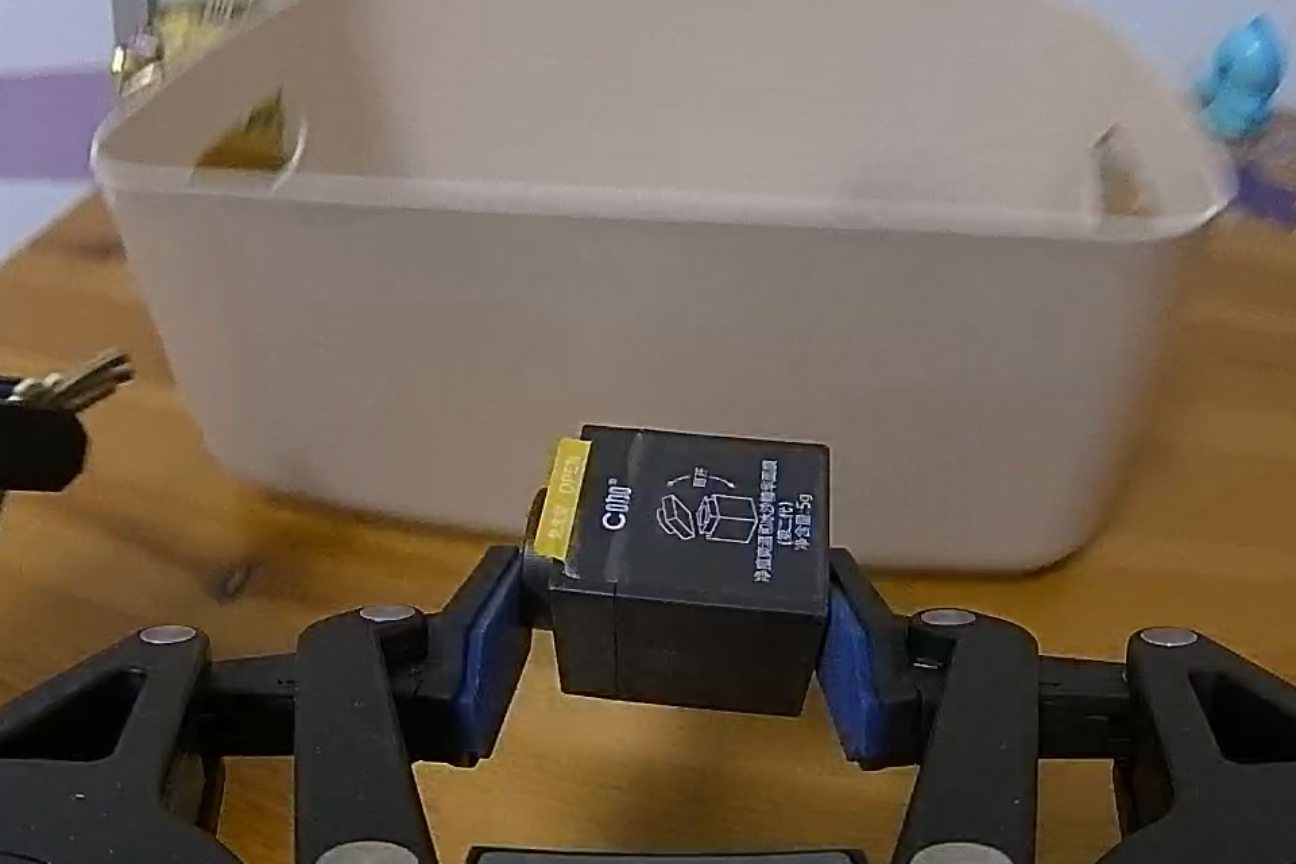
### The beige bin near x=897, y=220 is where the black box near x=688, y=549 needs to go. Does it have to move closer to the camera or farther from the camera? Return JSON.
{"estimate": "farther"}

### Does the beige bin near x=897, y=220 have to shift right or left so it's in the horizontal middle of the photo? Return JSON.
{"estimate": "left"}

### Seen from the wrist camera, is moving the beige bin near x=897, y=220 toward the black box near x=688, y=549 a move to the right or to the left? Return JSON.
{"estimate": "left"}

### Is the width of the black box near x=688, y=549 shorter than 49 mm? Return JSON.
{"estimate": true}

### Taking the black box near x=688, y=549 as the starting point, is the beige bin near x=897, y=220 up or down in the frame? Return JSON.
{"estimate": "up"}

